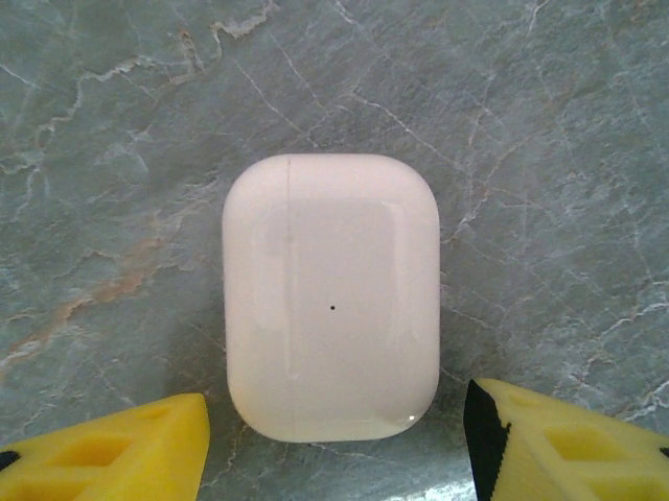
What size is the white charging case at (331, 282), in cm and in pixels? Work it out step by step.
Physical size ≈ 5.9 cm
Edges: (331, 154), (331, 440)
Size in pixels = 440 - 154 = 286 px
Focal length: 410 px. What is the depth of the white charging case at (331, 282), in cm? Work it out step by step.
Distance = focal length · physical size / size in pixels = 410 · 5.9 / 286 = 8.5 cm
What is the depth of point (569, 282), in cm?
9.7
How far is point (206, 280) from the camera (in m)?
0.10
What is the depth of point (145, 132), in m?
0.10
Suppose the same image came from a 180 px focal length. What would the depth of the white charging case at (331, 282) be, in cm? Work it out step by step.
Distance = focal length · physical size / size in pixels = 180 · 5.9 / 286 = 3.7 cm
